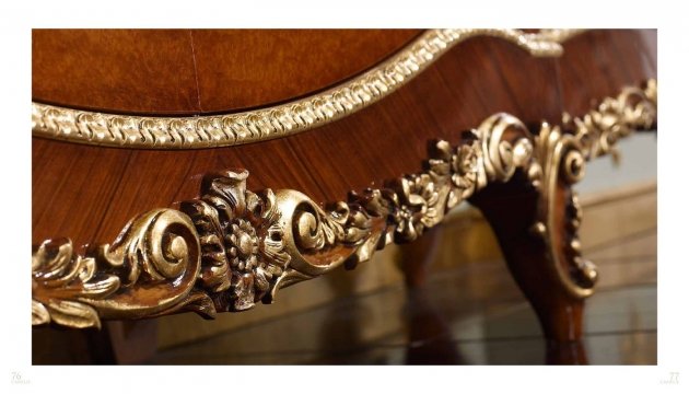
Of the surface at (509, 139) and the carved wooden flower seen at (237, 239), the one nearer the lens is the carved wooden flower seen at (237, 239).
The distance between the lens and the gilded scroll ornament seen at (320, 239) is 169 centimeters.
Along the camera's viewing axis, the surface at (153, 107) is 154 centimeters out.
